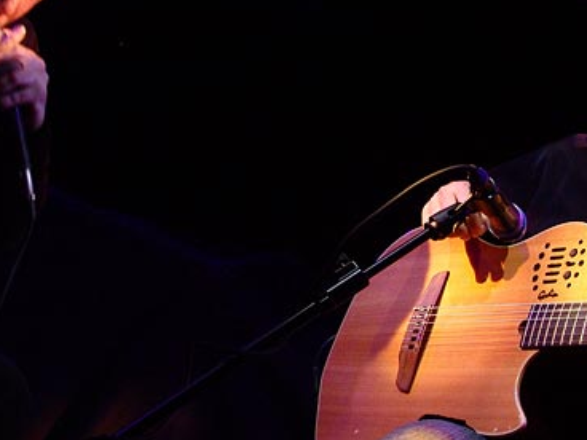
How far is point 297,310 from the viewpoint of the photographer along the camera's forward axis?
2.44 metres

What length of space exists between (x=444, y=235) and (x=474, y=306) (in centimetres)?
24

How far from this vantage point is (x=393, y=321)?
9.09 ft

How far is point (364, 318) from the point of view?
2892 millimetres

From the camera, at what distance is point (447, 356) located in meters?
2.52

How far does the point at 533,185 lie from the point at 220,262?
4.86 feet

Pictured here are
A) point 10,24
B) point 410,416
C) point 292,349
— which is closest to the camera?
point 410,416

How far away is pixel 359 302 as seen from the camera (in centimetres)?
296

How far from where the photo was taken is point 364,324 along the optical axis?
9.41 ft

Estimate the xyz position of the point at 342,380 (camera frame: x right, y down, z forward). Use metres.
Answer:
(0.14, 0.45, 2.77)

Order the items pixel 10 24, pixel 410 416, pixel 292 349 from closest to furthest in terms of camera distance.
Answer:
pixel 410 416 < pixel 10 24 < pixel 292 349

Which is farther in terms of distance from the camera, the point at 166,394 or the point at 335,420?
the point at 166,394

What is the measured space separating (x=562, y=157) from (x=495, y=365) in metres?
0.77

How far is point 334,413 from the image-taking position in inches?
106

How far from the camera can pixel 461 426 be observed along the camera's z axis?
2.30 meters

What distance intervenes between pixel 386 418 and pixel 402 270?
53 centimetres

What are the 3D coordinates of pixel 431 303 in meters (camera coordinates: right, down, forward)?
(0.38, 0.23, 2.69)

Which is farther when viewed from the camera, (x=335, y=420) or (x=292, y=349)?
(x=292, y=349)

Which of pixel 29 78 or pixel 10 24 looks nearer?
pixel 29 78

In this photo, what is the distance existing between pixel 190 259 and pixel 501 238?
1.69 meters

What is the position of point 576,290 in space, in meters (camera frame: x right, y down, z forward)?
(0.68, 0.17, 2.35)

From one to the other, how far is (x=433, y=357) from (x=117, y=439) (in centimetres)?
83

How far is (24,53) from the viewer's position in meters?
2.65
